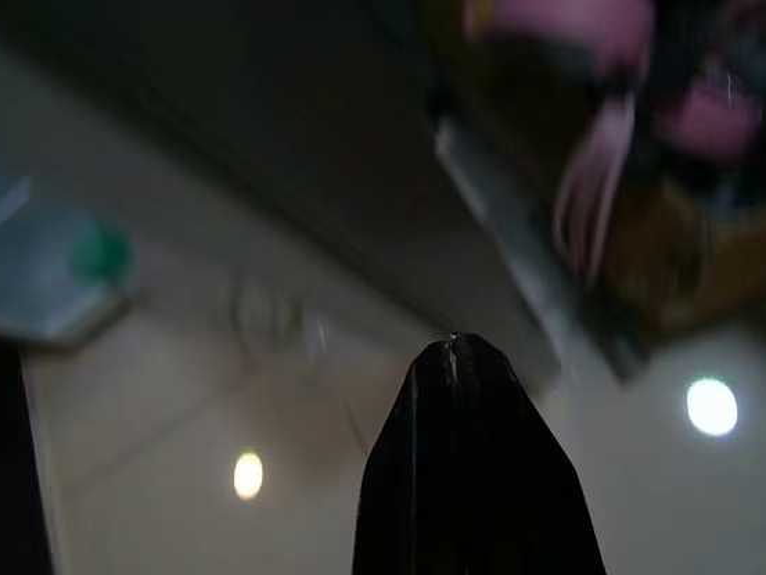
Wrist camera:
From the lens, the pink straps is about 457 millimetres away.
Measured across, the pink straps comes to 46 millimetres.
